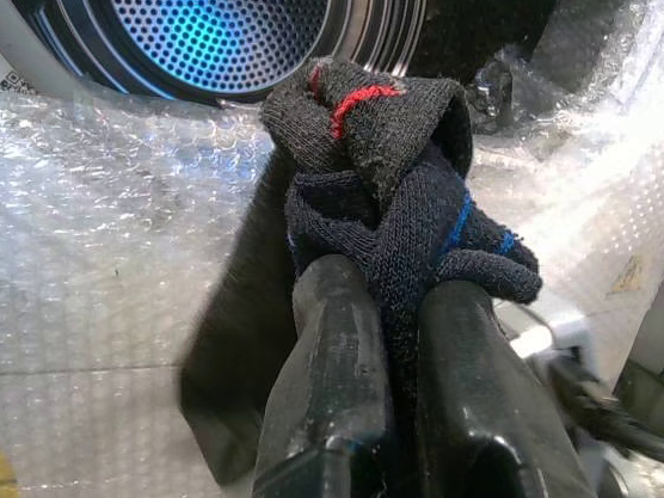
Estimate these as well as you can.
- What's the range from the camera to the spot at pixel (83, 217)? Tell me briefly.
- The spot at pixel (83, 217) sits 0.206 m from the camera.
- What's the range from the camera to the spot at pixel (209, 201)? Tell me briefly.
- The spot at pixel (209, 201) sits 0.222 m from the camera.
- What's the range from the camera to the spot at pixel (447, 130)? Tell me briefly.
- The spot at pixel (447, 130) sits 0.106 m from the camera.
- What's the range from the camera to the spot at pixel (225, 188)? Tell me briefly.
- The spot at pixel (225, 188) sits 0.223 m from the camera.
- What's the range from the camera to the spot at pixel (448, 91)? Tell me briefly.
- The spot at pixel (448, 91) sits 0.099 m from the camera.
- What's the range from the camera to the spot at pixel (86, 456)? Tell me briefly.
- The spot at pixel (86, 456) sits 0.237 m from the camera.
